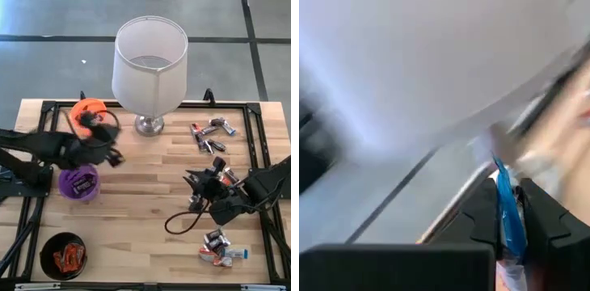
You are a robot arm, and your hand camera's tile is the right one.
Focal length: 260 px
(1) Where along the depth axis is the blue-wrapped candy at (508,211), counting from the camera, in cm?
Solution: 8.6 cm
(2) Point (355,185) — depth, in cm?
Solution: 243.0 cm
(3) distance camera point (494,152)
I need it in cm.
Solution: 34.8 cm
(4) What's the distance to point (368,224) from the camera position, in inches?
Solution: 78.5 in
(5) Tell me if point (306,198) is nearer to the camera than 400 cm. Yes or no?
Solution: yes
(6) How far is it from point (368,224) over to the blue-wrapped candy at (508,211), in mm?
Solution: 2065 mm
